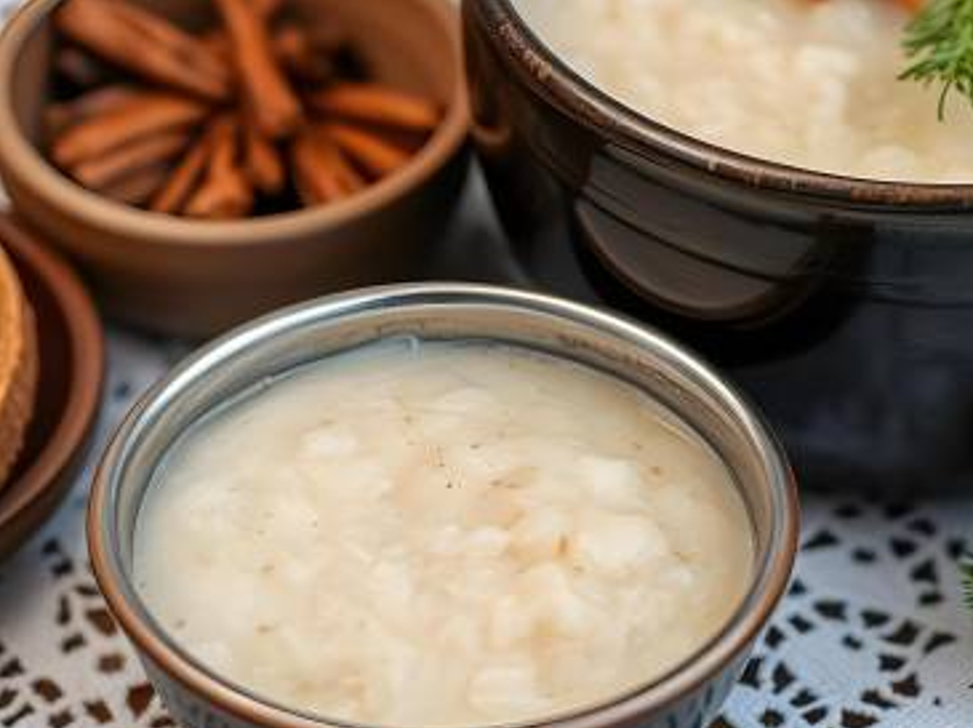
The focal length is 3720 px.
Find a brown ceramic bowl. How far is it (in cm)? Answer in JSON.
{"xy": [254, 246], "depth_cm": 68.7}
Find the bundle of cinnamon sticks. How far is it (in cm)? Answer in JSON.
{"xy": [219, 105], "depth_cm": 73.8}
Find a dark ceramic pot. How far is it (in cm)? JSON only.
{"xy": [934, 268], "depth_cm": 61.9}
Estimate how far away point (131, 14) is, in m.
0.743
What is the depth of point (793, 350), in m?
0.642
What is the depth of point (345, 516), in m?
0.616
